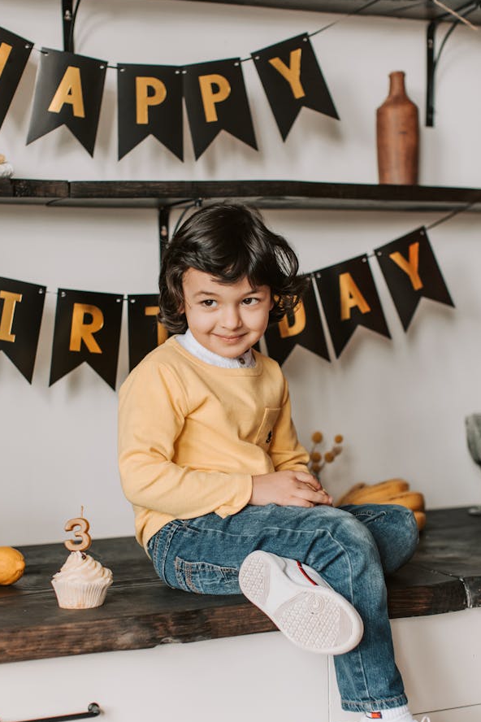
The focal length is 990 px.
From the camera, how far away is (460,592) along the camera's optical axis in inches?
58.9

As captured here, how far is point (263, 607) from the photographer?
52.4 inches

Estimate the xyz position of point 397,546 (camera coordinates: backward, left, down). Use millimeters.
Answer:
(-1520, -243, 287)

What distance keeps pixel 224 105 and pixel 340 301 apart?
17.1 inches

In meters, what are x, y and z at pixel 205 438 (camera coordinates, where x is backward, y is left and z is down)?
(-1.55, 0.05, 0.12)

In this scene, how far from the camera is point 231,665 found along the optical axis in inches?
54.4

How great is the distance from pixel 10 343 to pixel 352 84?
3.00ft

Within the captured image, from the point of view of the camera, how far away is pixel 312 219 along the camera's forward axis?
2.06 metres

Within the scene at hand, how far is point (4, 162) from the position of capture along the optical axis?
5.57ft

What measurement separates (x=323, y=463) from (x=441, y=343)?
1.30 feet

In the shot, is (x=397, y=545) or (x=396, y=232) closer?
(x=397, y=545)

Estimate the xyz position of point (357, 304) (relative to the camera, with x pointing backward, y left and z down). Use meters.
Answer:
(-1.95, -0.23, -0.11)

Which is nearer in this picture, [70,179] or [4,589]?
[4,589]

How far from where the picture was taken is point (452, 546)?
1778 millimetres

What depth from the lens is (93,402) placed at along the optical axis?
6.29 ft

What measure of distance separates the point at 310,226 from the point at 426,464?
586 mm

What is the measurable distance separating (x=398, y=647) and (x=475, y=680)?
16cm

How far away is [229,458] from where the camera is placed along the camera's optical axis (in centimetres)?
155

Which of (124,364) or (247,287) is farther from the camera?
(124,364)

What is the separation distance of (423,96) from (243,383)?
92 centimetres

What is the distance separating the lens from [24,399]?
187cm
